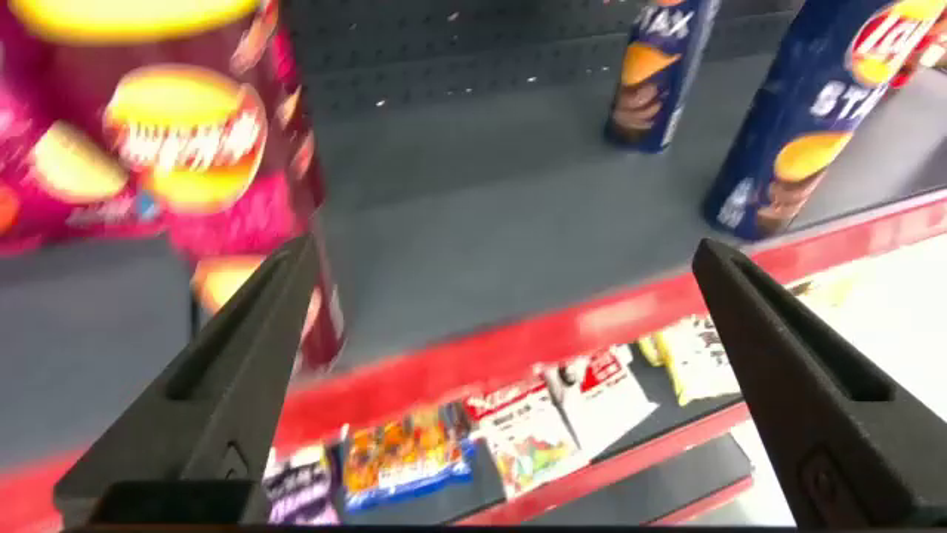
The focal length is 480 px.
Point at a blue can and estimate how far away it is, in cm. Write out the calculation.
Location: (672, 27)
Edges: (624, 57), (691, 80)
Size in pixels = √((691 − 624)² + (80 − 57)²) = 71 px
Real size ≈ 6.1 cm
Distance = focal length × real size / size in pixels = 480 × 6.1 / 71 = 41.2 cm
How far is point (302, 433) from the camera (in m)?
0.28
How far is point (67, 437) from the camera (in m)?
0.25
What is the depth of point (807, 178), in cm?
33.4
